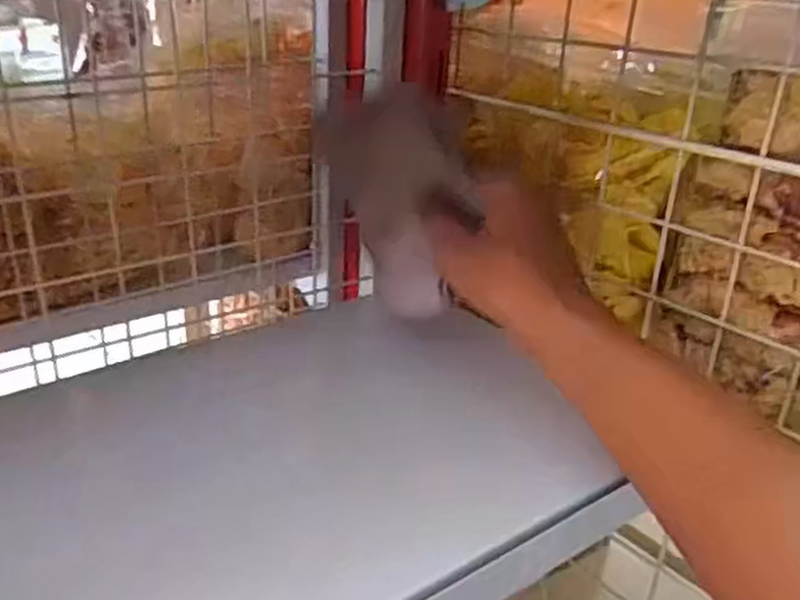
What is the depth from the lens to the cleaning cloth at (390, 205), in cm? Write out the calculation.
Edge pixels: (366, 94), (443, 312)
True size across the line of sight ≈ 16.2 cm
Size in the image = √((443 - 366)² + (312 - 94)²) = 231 px
Focal length ≈ 770 px
Distance = focal length × true size / size in the image = 770 × 16.2 / 231 = 54.0 cm
